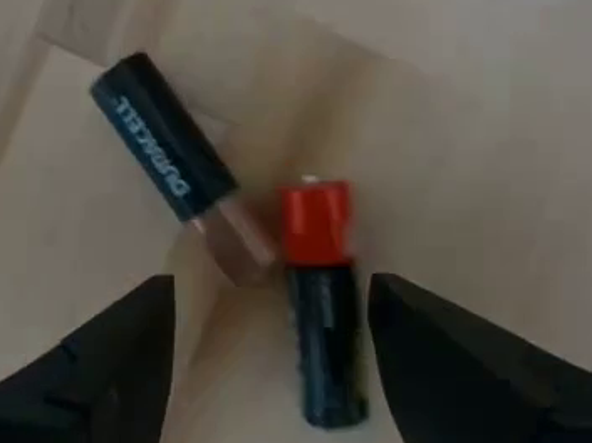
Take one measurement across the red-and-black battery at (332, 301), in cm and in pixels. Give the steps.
True size ≈ 1.2 cm
Endpoints: (294, 305), (355, 300)
Apparent size = sqrt((355 - 294)^2 + (305 - 300)^2) = 61 px
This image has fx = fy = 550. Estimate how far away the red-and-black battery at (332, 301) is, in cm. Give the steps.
Distance from the camera = focal length * true size / apparent size = 550 * 1.2 / 61 = 10.8 cm
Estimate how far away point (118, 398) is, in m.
0.067
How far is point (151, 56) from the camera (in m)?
0.113
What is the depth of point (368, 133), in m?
0.111
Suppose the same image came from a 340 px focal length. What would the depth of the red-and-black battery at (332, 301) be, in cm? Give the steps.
Distance from the camera = focal length * true size / apparent size = 340 * 1.2 / 61 = 6.7 cm
